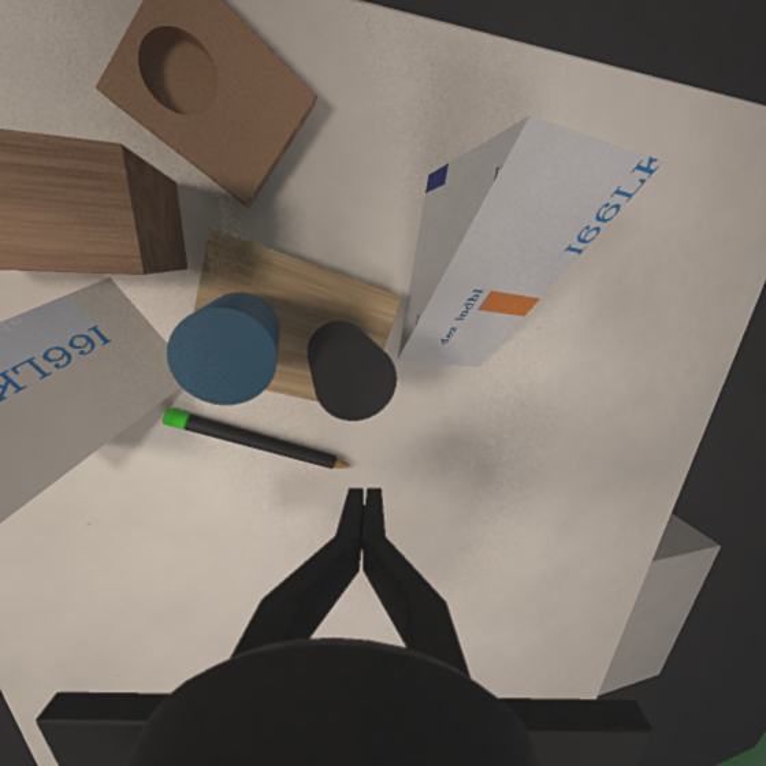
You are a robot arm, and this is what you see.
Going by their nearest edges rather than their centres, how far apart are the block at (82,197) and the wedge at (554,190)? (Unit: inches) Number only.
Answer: 4.9
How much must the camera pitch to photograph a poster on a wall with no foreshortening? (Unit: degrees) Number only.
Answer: 65
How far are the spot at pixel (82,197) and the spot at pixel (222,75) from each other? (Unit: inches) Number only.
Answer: 3.4
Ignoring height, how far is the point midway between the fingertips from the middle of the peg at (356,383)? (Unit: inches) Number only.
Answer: 2.2
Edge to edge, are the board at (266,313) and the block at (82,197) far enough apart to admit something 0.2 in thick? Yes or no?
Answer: yes
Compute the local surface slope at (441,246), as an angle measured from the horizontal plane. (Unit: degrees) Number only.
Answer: 90
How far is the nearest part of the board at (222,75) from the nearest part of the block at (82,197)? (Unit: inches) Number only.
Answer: 0.4
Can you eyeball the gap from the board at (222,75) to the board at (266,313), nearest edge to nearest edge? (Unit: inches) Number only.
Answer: 0.6
